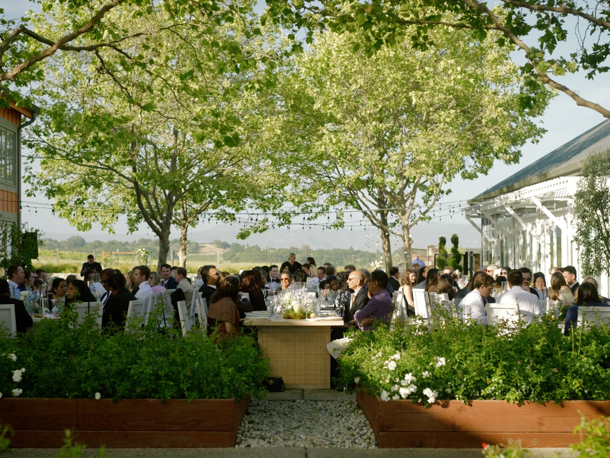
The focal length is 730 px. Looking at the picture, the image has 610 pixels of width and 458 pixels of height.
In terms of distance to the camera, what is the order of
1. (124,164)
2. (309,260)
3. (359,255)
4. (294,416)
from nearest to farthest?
1. (294,416)
2. (309,260)
3. (124,164)
4. (359,255)

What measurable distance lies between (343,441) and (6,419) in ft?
9.17

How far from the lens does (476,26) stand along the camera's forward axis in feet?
24.9

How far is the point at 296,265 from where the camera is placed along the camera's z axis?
19.2 metres

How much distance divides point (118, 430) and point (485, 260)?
29614 mm

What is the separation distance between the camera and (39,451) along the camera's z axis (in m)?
5.68

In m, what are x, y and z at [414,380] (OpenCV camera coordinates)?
(0.89, 1.23, 5.99)

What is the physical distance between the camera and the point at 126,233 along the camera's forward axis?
2985 centimetres

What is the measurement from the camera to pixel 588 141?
976 inches

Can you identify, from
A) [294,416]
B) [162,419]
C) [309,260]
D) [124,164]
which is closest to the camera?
[162,419]

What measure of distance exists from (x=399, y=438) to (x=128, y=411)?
7.22ft

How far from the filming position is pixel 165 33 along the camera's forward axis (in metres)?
22.8

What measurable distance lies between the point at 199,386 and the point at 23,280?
8.33 metres

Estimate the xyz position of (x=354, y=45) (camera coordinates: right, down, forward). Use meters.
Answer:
(0.52, -1.93, 7.72)

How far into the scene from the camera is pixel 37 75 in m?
9.34

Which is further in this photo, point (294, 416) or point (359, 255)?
point (359, 255)

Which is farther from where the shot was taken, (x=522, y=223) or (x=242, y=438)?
(x=522, y=223)

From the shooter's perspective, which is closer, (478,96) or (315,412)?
(315,412)

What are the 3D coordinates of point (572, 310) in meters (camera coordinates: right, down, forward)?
(3.19, 0.97, 8.86)

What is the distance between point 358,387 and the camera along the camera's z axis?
689 centimetres

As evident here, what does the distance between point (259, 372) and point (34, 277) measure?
8.91 m

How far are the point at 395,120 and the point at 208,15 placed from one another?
68.1ft

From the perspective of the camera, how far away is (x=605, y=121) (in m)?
27.0
